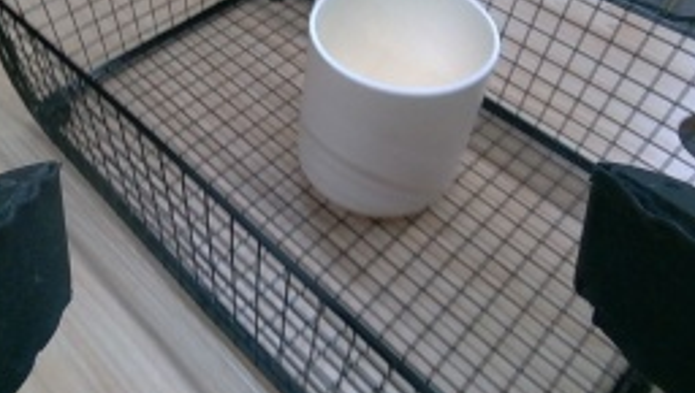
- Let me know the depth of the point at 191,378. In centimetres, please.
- 25.4 cm from the camera.
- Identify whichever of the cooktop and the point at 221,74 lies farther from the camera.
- I can't see the cooktop here.
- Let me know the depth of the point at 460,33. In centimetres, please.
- The depth is 28.0 cm.
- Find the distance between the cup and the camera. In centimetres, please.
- The depth is 22.8 cm.
